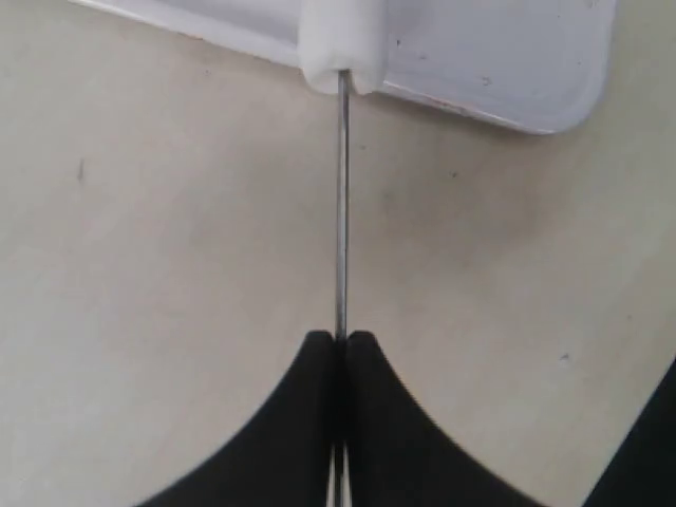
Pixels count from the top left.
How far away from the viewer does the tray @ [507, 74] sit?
About 0.201 metres.

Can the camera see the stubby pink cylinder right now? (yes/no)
No.

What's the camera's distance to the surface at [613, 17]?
About 0.214 metres.

